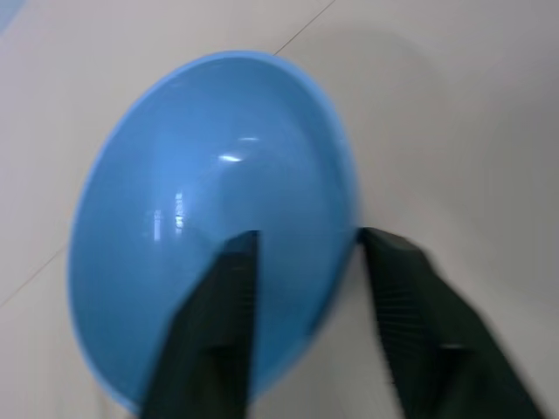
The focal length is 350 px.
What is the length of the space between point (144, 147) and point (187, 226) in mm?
46

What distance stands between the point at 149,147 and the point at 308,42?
0.11m

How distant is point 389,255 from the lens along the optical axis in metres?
0.08

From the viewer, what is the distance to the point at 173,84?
15.4cm

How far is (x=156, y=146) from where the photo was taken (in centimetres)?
17.4

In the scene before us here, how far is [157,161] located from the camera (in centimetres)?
17.7

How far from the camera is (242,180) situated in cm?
17.3

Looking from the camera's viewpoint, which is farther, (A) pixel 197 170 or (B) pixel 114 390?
(A) pixel 197 170

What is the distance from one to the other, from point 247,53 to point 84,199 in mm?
108

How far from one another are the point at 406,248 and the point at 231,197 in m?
0.11

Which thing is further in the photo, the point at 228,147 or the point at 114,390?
the point at 228,147

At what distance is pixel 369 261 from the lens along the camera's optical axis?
0.09 meters

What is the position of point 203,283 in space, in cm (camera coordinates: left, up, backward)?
(1.6, -1.5, -7.3)

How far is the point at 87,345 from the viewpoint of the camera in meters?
0.15

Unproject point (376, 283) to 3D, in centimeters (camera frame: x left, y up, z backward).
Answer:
(-2.5, -1.8, -8.9)

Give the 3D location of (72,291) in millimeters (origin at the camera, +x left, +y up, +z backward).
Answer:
(97, -37, -160)

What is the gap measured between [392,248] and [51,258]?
0.33 meters

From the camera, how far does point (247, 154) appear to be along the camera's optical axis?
6.68 inches

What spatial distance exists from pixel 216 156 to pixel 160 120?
32 millimetres

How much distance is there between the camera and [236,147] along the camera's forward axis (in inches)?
6.73
